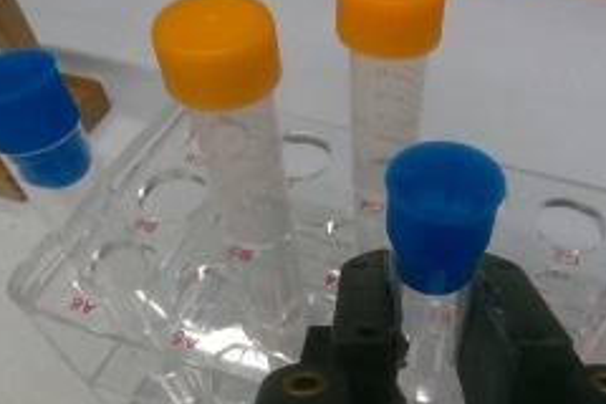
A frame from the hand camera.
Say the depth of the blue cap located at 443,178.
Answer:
0.06 m
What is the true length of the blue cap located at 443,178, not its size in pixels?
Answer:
0.02 m
